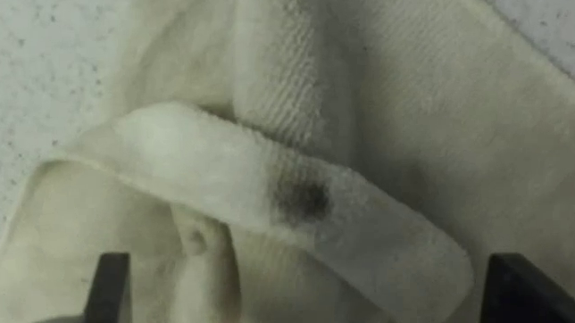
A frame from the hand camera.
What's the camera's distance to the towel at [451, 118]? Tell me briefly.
0.215 m.

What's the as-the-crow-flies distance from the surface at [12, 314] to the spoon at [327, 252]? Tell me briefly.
I'd need a view that shows the spoon, and this one doesn't.

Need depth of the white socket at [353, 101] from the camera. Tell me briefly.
The camera can't see the white socket from here.

